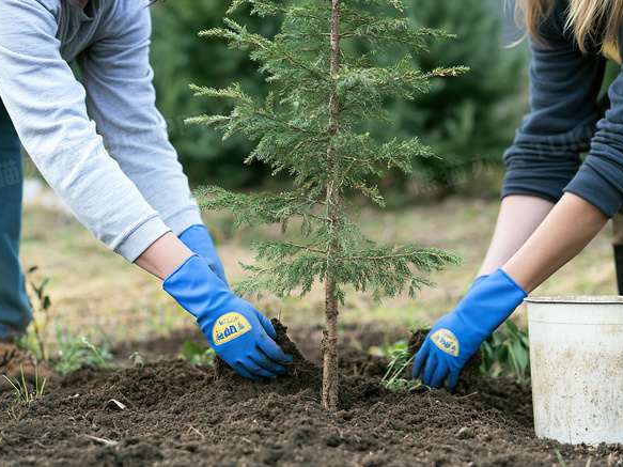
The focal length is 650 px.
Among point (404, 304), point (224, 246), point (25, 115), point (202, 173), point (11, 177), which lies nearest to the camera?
point (25, 115)

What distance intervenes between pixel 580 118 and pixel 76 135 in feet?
6.40

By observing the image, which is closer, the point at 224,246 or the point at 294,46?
the point at 294,46

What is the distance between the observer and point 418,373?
2349 mm

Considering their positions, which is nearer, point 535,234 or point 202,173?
point 535,234

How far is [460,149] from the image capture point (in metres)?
7.29

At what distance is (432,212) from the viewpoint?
7.58 metres

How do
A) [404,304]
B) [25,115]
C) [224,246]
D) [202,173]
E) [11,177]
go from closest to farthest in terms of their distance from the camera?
[25,115]
[11,177]
[404,304]
[224,246]
[202,173]

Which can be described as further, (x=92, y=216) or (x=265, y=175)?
(x=265, y=175)

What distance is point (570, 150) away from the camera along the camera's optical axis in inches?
103

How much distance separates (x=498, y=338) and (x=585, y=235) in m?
0.85

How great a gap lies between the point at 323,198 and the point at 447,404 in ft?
2.72

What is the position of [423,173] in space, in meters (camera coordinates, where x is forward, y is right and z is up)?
(7.68, 1.34, 0.71)

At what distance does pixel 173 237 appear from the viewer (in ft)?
6.60

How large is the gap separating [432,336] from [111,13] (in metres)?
1.64

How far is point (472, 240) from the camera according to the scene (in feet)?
20.0

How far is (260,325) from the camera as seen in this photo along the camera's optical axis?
2.03 m

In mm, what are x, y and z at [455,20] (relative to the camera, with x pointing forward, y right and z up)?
(7505, 1685, 2482)

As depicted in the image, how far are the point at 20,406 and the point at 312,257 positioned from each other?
1.05 meters

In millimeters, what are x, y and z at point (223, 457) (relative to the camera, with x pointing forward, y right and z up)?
(1578, -212, -544)

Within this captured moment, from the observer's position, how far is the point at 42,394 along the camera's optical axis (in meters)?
2.33

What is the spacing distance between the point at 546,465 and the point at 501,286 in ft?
2.28

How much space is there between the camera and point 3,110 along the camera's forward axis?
2764mm
